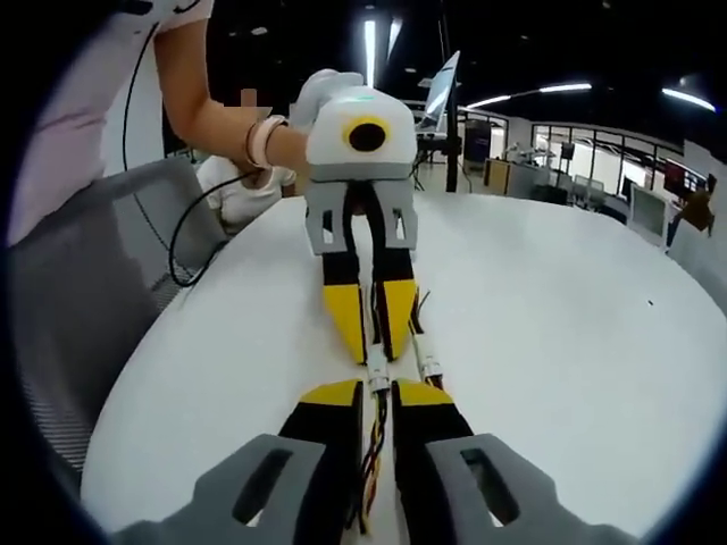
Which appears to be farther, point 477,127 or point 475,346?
point 477,127

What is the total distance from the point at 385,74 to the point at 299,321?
5616mm

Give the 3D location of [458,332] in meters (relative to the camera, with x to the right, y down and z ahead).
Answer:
(0.062, 0.039, 0.160)

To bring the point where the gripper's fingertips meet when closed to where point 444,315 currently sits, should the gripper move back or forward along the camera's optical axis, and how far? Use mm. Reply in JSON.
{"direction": "forward", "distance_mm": 50}

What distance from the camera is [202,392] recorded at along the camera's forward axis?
4.43 inches

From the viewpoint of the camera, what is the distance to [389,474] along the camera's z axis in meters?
0.08

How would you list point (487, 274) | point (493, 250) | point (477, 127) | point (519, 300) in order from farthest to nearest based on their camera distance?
point (477, 127) → point (493, 250) → point (487, 274) → point (519, 300)

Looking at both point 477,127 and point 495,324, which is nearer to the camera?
point 495,324

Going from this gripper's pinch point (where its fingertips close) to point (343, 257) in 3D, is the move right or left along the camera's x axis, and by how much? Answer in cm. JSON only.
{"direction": "left", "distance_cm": 2.8}

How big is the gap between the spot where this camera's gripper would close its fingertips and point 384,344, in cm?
2.0

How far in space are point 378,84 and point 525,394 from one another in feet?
20.30

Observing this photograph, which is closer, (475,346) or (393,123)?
(393,123)

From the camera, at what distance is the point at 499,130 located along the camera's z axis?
4615 millimetres

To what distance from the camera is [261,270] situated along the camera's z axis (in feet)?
0.80

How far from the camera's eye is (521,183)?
395.5 cm

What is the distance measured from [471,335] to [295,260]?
0.20m

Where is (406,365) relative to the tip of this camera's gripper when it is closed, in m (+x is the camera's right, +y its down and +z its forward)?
(0.010, -0.002, 0.011)

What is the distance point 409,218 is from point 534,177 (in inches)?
213.11

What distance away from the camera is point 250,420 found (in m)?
0.10

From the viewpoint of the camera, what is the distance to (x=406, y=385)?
0.339 feet

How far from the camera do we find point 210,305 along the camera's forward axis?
0.19 metres

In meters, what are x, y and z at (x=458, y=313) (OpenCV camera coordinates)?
(0.068, 0.029, 0.178)

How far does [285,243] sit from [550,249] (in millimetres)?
382

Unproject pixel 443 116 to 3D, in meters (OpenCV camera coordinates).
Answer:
(0.173, -0.382, 0.459)

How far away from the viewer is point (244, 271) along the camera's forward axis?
9.60 inches

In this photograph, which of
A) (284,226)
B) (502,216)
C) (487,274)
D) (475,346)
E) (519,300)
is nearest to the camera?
(475,346)
